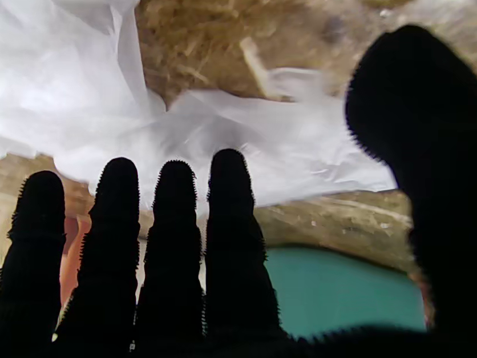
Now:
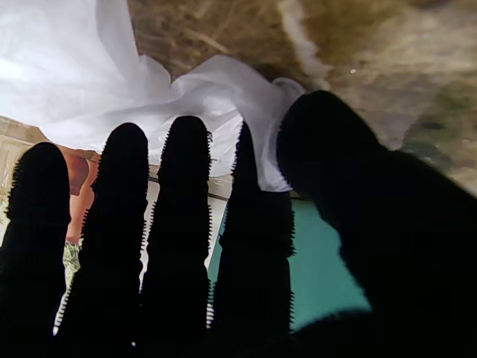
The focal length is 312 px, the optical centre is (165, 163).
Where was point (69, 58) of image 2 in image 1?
[91, 90]
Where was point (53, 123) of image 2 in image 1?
[68, 151]
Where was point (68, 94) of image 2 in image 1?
[84, 122]
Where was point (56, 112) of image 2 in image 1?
[70, 143]
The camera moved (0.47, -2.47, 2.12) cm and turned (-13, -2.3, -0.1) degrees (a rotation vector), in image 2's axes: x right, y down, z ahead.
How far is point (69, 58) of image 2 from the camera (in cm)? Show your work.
Same point in image 1: (91, 90)
Lens distortion: small
Corrected for the turn = (91, 90) rotated by (13, 2.3, 0.1) degrees = (99, 11)
Shift in y = 11 - 58 = -47 px
Pixels from centre = 11 - 163 = -152 px
Depth = (focal length * move down - pixels from centre * move ahead) / shift = (312 * (-2.47) - (-152) * 2.12) / (-47) = (-770.64 - (-322.24)) / (-47) = -448.4 / (-47) = 9.5 cm
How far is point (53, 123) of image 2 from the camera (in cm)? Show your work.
Same point in image 1: (68, 151)
Lens distortion: small
Corrected for the turn = (68, 151) rotated by (13, 2.3, 0.1) degrees = (79, 79)
Shift in y = 79 - 123 = -44 px
Pixels from centre = 79 - 163 = -84 px
Depth = (focal length * move down - pixels from centre * move ahead) / shift = (312 * (-2.47) - (-84) * 2.12) / (-44) = (-770.64 - (-178.08)) / (-44) = -592.56 / (-44) = 13.5 cm
